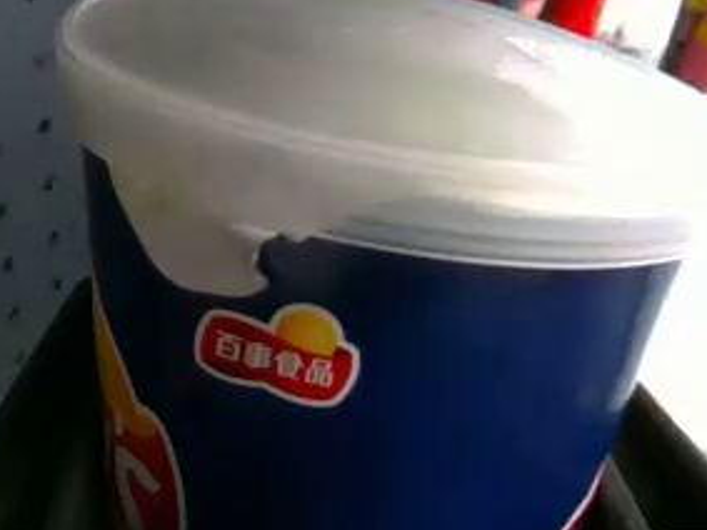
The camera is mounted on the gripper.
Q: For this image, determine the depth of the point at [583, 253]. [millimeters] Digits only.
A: 66
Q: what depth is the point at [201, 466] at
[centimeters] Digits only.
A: 7.3
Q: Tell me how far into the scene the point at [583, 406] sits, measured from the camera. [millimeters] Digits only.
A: 76
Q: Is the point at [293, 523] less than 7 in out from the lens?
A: Yes.
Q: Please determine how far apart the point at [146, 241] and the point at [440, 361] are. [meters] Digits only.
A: 0.026
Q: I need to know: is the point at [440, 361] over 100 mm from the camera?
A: No.
